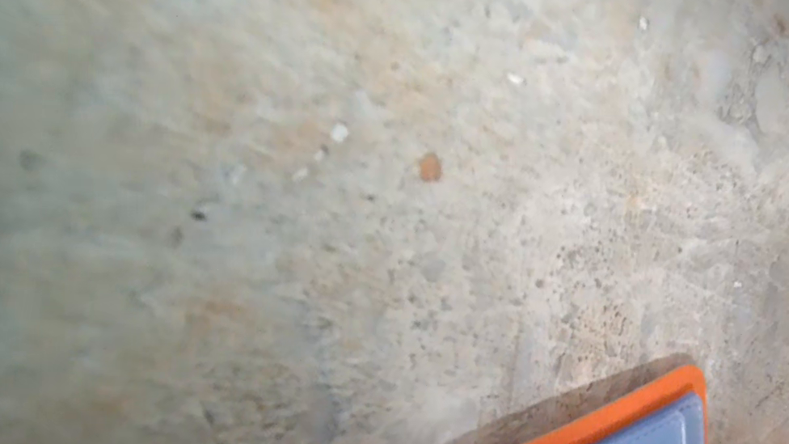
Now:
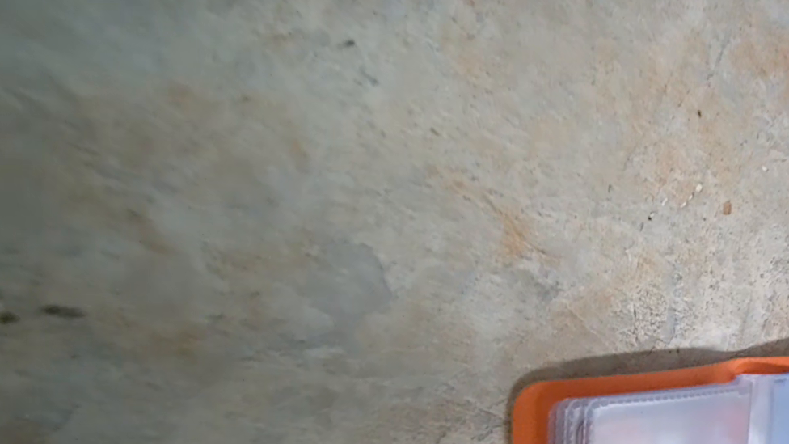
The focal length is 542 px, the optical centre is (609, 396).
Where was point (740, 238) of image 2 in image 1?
[477, 222]
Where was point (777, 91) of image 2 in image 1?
out of view
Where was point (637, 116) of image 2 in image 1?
out of view
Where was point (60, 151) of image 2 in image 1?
out of view
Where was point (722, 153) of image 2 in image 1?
[394, 52]
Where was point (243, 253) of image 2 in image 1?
out of view
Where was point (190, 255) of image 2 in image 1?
out of view
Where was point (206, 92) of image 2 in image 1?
out of view
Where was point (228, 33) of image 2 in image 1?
out of view
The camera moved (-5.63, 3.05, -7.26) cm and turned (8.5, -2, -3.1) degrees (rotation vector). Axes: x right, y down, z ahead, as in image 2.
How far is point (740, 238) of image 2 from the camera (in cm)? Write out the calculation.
In image 1: (477, 222)
Lens distortion: small, but non-square pixels can throw off triangulation
Estimated depth ~ 16.2 cm
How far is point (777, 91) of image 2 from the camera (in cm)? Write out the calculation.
In image 1: out of view, so can't triangulate
Estimated depth ~ 16.1 cm
